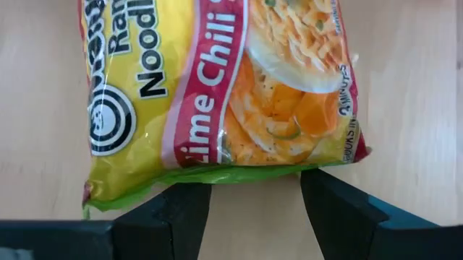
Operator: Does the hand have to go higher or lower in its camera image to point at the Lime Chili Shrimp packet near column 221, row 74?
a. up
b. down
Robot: a
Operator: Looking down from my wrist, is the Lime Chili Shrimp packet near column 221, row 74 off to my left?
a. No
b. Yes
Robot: b
